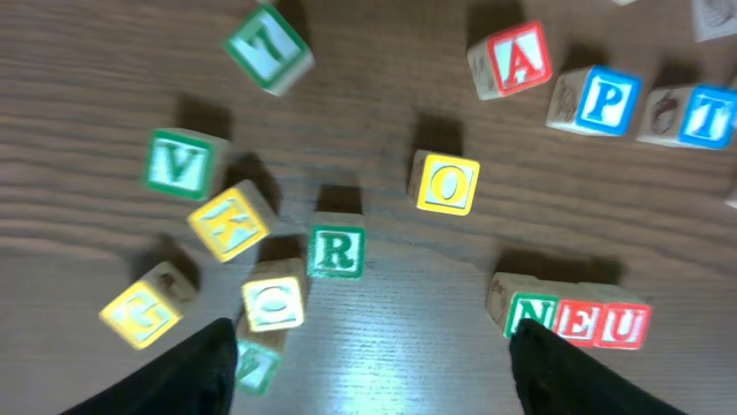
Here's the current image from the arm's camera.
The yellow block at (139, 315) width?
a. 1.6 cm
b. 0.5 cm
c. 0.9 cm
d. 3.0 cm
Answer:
d. 3.0 cm
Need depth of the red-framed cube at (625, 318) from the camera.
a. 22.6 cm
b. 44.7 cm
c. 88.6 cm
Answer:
a. 22.6 cm
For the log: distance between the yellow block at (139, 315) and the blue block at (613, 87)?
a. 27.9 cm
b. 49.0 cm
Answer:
a. 27.9 cm
